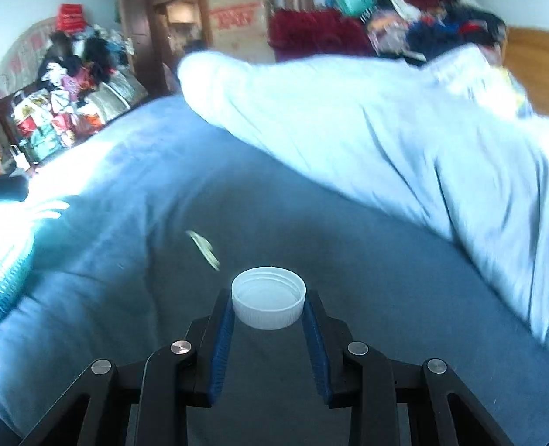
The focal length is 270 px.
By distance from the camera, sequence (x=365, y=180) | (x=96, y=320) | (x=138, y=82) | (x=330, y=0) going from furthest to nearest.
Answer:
(x=138, y=82)
(x=330, y=0)
(x=365, y=180)
(x=96, y=320)

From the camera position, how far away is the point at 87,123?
135.9 cm

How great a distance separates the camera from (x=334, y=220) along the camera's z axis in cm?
39.5

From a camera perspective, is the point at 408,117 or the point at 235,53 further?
the point at 235,53

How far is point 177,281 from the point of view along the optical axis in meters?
0.31

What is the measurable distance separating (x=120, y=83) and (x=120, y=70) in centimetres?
17.7

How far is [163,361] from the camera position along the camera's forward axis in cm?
6.6

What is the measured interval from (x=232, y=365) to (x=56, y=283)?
0.30 meters

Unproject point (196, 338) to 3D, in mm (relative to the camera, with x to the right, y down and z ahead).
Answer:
(-26, 39, 81)

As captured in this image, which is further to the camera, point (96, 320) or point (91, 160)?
point (91, 160)

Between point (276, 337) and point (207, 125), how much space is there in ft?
2.34

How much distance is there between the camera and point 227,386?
0.686ft

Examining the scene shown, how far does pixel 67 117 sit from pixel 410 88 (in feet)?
5.80

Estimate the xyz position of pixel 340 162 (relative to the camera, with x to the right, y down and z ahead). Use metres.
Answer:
(0.116, -0.107, 0.458)

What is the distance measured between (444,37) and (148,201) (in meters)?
1.48

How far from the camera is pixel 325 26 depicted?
4.086 ft

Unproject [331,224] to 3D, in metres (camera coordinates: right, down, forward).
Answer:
(0.083, 0.002, 0.389)

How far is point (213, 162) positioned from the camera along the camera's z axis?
570 millimetres

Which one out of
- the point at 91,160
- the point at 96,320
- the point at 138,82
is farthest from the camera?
the point at 138,82

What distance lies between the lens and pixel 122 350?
0.23 m

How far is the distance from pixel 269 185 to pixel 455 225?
1.036 feet

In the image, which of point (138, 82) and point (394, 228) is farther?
point (138, 82)

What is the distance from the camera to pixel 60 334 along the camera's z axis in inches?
9.17
